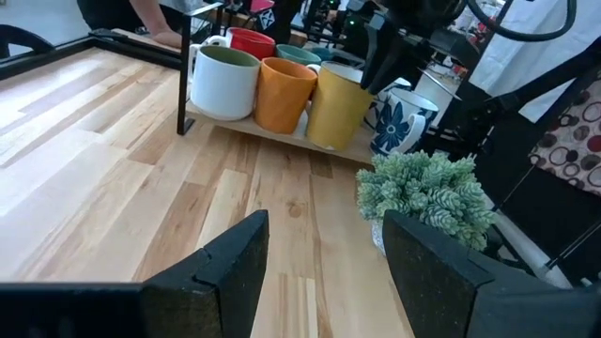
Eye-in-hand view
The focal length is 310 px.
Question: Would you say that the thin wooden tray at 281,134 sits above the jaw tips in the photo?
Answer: Yes.

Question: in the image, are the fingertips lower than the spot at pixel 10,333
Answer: No.

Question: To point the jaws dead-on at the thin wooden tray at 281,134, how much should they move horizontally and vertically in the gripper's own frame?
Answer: The in-plane displacement from the gripper axis to the thin wooden tray at 281,134 amounts to 46 mm left and 58 mm down.

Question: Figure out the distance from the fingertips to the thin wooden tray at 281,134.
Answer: About 401 mm from the thin wooden tray at 281,134.

